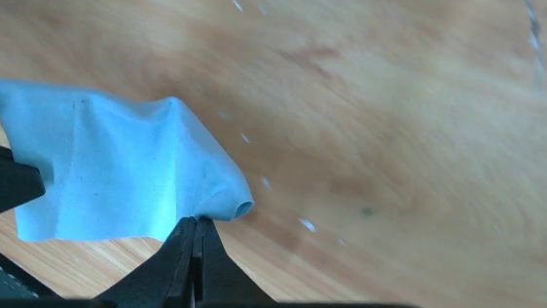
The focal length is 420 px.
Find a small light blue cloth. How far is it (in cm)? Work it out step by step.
Location: (139, 171)
Endpoints: (14, 160), (230, 158)
Size in pixels = √((230 - 14)² + (160 - 158)²) = 216 px
True size ≈ 7.8 cm
Distance = focal length · true size / size in pixels = 420 · 7.8 / 216 = 15.2 cm
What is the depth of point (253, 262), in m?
0.201
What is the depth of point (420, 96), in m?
0.148
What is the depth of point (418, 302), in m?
0.171
